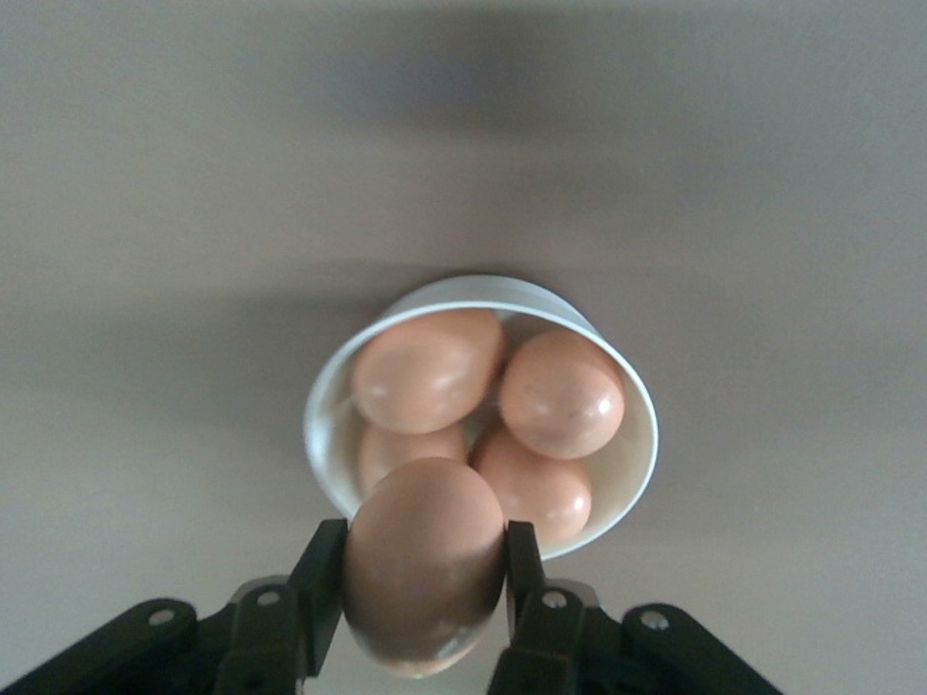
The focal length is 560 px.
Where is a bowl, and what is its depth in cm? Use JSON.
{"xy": [526, 307], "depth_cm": 16.8}
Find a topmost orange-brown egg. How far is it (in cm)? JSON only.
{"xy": [423, 372], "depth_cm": 17.1}
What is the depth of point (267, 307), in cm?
21.5
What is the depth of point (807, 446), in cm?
23.8
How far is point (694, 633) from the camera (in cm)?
10.4
